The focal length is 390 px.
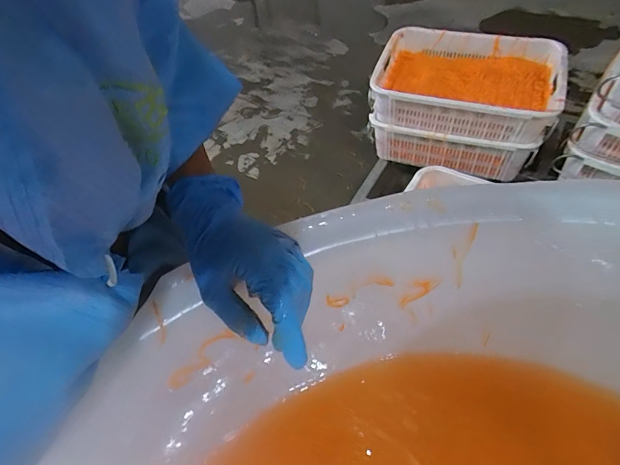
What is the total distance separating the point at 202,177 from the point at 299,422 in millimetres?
400

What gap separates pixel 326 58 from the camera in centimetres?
233.3

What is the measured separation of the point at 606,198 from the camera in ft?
1.14

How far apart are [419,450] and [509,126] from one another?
3.708 ft

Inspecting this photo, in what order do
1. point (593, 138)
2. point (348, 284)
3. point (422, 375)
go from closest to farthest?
point (348, 284)
point (422, 375)
point (593, 138)

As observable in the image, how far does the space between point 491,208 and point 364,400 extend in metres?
0.34

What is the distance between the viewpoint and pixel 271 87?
7.365ft

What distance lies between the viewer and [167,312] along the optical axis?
13.59 inches

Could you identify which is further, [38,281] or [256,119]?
[256,119]

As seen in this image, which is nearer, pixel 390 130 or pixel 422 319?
pixel 422 319

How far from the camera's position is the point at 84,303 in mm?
207

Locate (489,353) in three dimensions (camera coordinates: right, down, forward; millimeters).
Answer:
(264, 178, 568)

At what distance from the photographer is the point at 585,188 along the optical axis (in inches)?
13.71

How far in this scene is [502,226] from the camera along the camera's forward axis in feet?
1.26

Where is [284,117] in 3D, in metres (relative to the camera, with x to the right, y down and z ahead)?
(-0.139, -0.622, 2.084)

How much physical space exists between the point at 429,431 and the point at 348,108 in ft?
5.94

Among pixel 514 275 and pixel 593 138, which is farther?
pixel 593 138

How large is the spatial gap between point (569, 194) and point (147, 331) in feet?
1.30

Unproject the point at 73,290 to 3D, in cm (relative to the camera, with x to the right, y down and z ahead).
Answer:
(-12.2, 3.0, 19.9)

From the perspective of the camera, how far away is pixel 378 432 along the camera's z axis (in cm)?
53.0

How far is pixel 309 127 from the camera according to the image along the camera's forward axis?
1.97 metres

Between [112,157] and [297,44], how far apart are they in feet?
8.28

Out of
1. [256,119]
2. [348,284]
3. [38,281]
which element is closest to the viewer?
[38,281]
